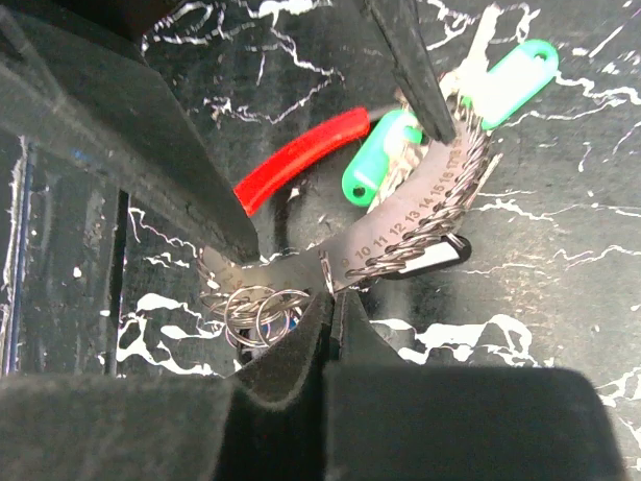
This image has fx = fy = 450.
(1) how far away is the spot at pixel (327, 75) from the spot at pixel (240, 102)
[cm] Leave out the unit.
Solution: 4.9
(2) Between the spot at pixel (103, 251) and the spot at pixel (495, 23), which is at greater depth?
Solution: spot at pixel (103, 251)
(3) Check: the spot at pixel (432, 342) nearer than 11 cm to camera?
Solution: Nope.
(4) Which object lies further away from the lens, the spot at pixel (408, 91) or the spot at pixel (164, 256)?
Solution: spot at pixel (164, 256)
(5) How far is the spot at pixel (408, 91) from the spot at pixel (432, 342) in cm? Leave out the unit.
Solution: 13.8
(6) What's the distance from my viewpoint to the spot at pixel (327, 75) in cm? Leave out the unit.
Solution: 22.9
